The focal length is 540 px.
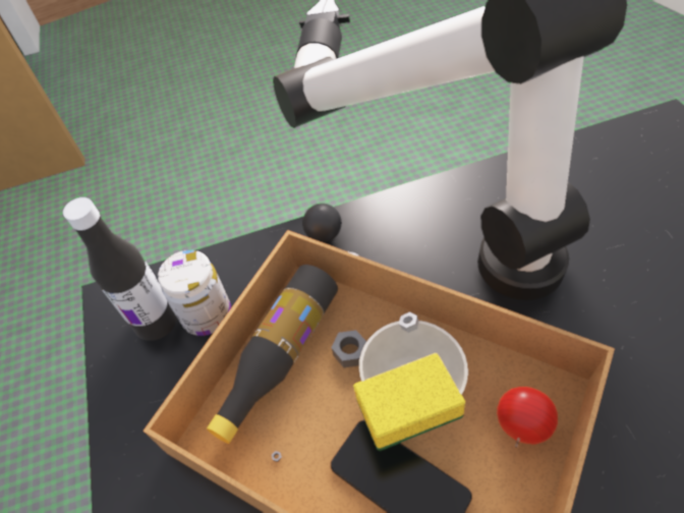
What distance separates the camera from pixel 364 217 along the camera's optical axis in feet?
2.673

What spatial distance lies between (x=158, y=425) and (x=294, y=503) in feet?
0.552

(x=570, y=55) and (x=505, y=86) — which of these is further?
(x=505, y=86)

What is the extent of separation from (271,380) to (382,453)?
147mm

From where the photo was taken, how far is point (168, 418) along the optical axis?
589 mm

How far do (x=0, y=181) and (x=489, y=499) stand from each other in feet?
7.841

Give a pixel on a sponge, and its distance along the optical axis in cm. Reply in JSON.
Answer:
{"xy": [409, 401], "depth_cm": 54.9}

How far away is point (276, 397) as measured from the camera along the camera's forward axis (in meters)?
0.649

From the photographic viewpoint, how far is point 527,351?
2.138ft

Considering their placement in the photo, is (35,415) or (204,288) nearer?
(204,288)

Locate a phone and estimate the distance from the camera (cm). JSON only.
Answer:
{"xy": [397, 476], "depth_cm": 57.7}

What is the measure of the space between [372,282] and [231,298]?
19.8 centimetres

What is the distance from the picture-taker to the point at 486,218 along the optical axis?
2.205 feet

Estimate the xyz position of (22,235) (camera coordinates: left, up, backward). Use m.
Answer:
(1.279, 0.083, -2.099)

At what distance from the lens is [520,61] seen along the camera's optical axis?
0.497 meters

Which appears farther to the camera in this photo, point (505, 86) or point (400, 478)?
point (505, 86)

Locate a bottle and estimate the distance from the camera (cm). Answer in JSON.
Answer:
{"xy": [275, 346], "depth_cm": 62.6}

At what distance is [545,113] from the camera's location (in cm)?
53.6

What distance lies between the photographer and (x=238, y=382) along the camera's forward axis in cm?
61.4

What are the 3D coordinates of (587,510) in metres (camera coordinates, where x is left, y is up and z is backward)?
(-0.245, -0.254, -0.557)

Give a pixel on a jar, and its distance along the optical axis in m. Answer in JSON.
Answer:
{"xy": [193, 292], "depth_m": 0.635}
